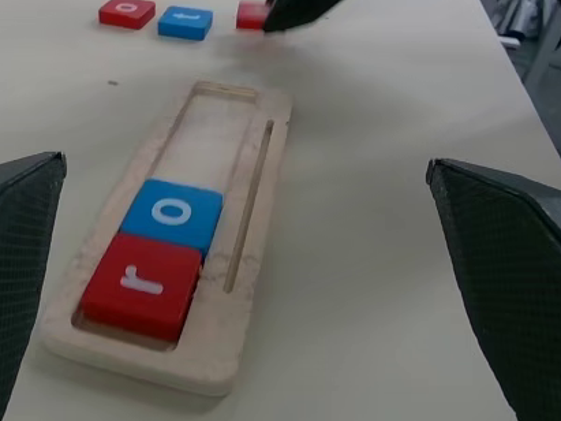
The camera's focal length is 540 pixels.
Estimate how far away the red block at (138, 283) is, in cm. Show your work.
Actual size ≈ 3.2 cm
Endpoints: (96, 271), (189, 298)
Size in the image = √((189 - 96)² + (298 - 271)²) = 97 px
Depth = focal length × actual size / size in the image = 540 × 3.2 / 97 = 17.8 cm
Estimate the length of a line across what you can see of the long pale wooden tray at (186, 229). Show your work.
Actual size ≈ 6.2 cm
Endpoints: (104, 209), (263, 249)
Size in the image = √((263 - 104)² + (249 - 209)²) = 164 px
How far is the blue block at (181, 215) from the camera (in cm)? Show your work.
Actual size ≈ 3.3 cm
Endpoints: (135, 199), (215, 227)
Size in the image = √((215 - 135)² + (227 - 199)²) = 85 px
Depth = focal length × actual size / size in the image = 540 × 3.3 / 85 = 21.0 cm
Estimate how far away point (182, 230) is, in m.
0.195
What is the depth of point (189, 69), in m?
0.330
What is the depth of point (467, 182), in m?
0.090
